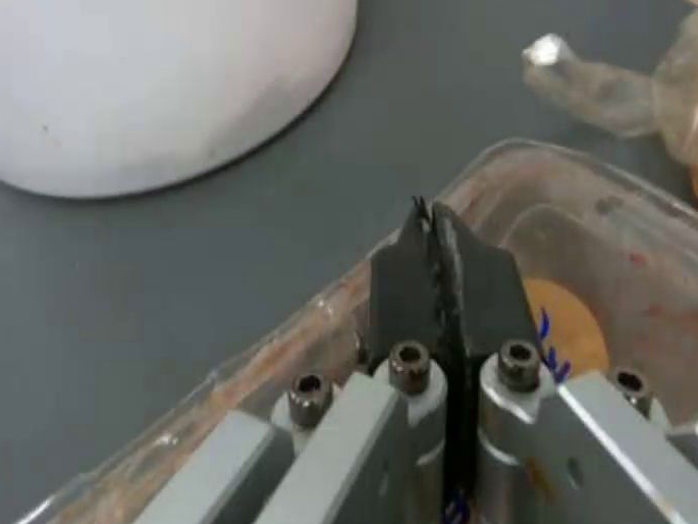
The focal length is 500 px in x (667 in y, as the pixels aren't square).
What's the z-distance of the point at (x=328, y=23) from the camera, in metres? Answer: About 0.214 m.
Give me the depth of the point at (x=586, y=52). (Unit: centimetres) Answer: The depth is 22.2 cm.
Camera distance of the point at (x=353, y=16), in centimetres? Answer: Approximately 23.6 cm.
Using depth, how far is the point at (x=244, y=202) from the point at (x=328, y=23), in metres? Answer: Estimated: 0.069 m.
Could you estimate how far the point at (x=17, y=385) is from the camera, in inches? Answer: The camera is 6.7 in from the point at (x=17, y=385).
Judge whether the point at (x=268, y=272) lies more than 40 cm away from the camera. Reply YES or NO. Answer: NO
